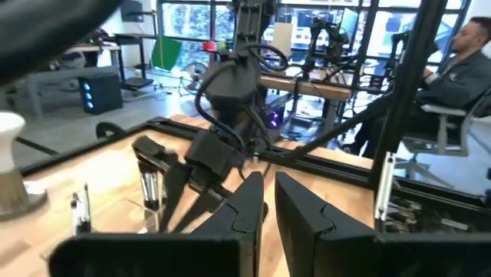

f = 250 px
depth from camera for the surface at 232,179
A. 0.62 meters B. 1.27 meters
A

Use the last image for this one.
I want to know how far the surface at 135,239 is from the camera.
0.04 meters

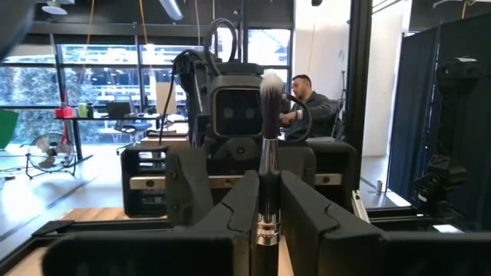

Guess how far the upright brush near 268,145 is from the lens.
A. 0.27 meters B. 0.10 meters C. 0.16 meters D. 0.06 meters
B

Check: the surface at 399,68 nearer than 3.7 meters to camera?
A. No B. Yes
B

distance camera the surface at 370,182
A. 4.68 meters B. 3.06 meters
B

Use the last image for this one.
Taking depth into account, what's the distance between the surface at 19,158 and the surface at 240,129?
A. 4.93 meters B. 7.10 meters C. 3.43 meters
A

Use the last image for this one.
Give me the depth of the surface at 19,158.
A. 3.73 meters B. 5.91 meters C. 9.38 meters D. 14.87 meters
A

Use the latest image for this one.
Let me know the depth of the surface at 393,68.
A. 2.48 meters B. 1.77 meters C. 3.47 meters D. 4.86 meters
C

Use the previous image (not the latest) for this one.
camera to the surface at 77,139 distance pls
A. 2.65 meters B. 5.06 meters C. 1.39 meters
A

